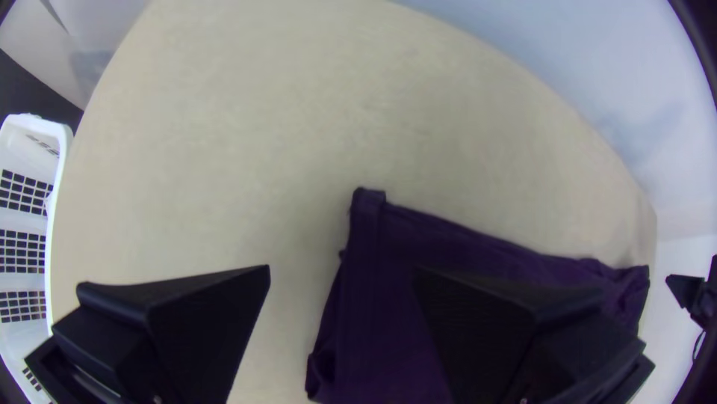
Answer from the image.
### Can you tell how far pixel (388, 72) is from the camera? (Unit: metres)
0.185 m

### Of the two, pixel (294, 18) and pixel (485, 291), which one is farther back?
Pixel (294, 18)

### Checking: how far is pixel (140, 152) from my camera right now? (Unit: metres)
0.155 m

